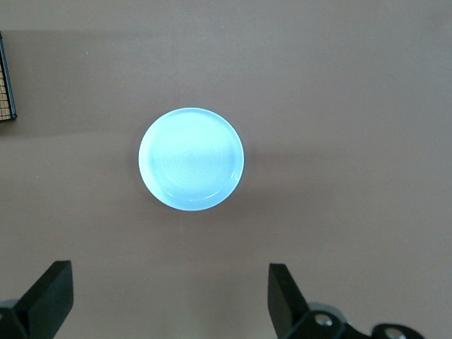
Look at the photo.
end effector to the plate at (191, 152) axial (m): 0.439
